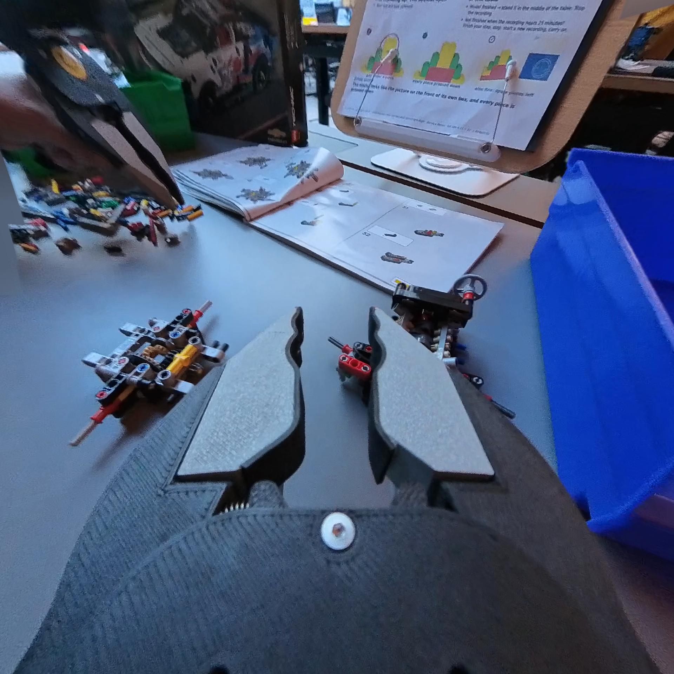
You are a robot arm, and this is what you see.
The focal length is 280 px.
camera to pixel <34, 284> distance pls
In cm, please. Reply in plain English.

Pixel <34, 284> is at a depth of 28.5 cm.

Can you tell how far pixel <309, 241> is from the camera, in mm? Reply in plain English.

The camera sees pixel <309, 241> at a depth of 332 mm.

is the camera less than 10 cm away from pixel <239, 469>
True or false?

True

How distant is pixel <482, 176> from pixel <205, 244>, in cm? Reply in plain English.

distance from pixel <205, 244> to pixel <482, 176> is roughly 45.0 cm

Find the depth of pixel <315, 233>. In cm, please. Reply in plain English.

Pixel <315, 233> has a depth from the camera of 34.3 cm.

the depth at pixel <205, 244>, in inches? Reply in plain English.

In this image, the depth of pixel <205, 244> is roughly 13.2 in.

